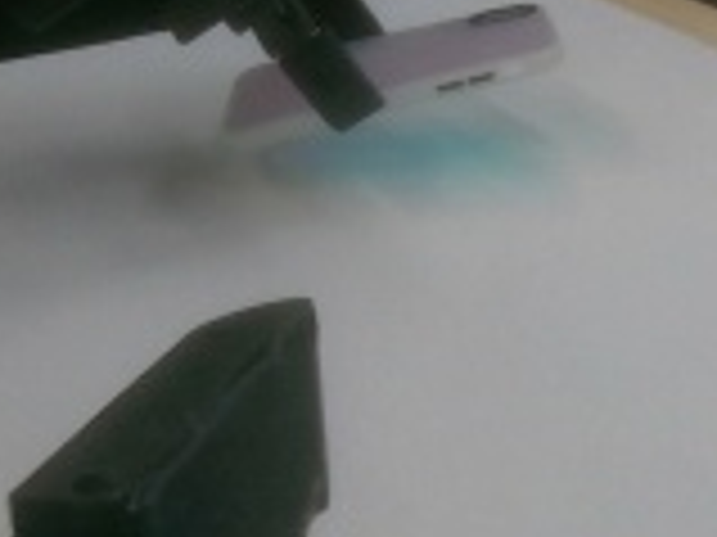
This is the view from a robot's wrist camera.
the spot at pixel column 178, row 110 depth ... 513 mm
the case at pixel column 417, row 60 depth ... 426 mm
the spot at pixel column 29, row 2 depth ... 427 mm
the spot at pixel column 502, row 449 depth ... 291 mm
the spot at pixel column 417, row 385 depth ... 322 mm
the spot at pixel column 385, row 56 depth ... 442 mm
